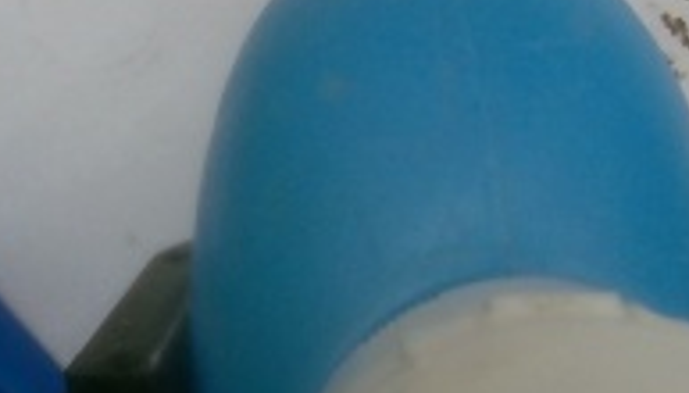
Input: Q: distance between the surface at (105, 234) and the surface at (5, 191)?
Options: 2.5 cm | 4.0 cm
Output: 4.0 cm
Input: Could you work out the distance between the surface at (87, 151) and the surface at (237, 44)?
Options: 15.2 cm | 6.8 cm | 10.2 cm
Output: 6.8 cm
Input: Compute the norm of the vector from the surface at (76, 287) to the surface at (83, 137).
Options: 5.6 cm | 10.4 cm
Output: 5.6 cm
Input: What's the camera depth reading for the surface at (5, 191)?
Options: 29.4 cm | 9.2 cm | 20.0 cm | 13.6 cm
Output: 29.4 cm
